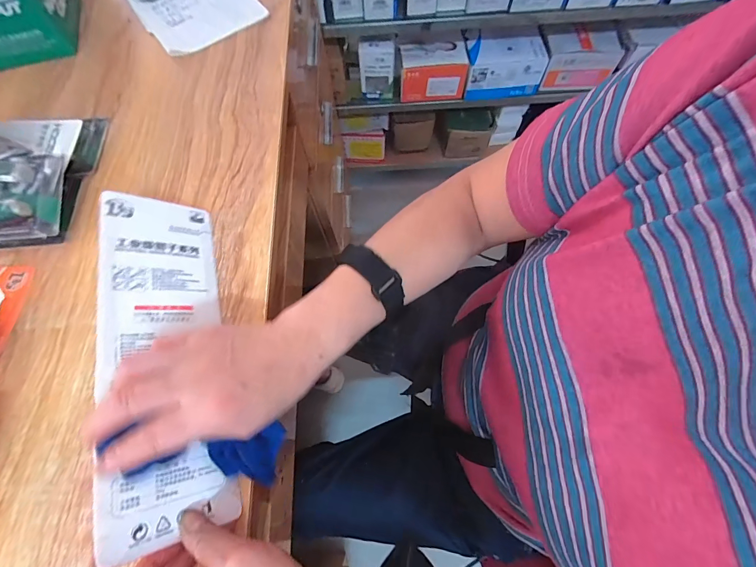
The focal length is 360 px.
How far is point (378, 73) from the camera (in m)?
0.90
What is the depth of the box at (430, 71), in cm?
94.4
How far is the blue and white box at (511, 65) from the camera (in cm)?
94.4
